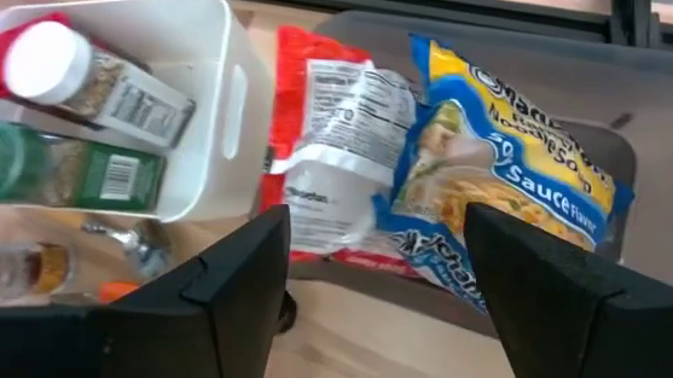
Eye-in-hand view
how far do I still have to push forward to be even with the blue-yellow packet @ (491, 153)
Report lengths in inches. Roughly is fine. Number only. 2
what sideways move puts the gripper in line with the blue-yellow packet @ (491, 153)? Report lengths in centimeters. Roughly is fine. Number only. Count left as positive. -5
